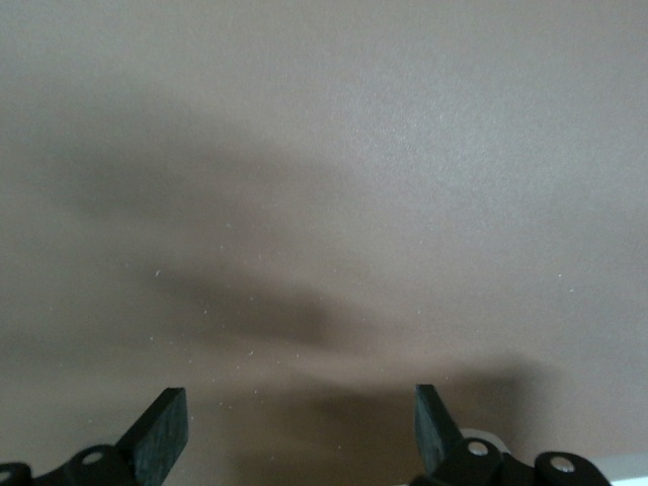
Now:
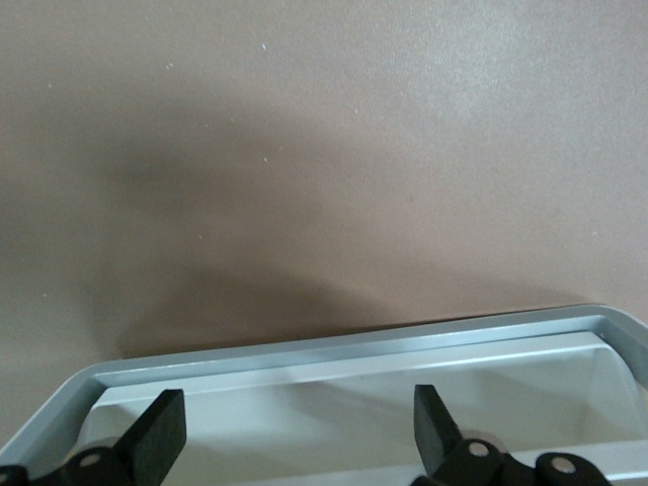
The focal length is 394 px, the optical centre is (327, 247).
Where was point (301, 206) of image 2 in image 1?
out of view
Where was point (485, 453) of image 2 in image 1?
on the gripper
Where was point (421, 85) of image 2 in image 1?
hidden
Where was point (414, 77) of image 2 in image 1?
hidden
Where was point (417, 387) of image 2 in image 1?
on the gripper
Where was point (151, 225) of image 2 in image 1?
out of view
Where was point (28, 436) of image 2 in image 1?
out of view
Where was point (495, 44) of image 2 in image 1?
hidden
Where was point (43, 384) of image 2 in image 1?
out of view
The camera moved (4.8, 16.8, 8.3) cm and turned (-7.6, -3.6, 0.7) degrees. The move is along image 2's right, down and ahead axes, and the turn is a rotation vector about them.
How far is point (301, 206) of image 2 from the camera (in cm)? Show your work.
Match in image 1: out of view, so can't triangulate
Depth by eye ≈ 18.1 cm
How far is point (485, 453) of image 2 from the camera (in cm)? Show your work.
Match in image 1: it moves with the camera, so can't triangulate
Depth by eye ≈ 10.1 cm
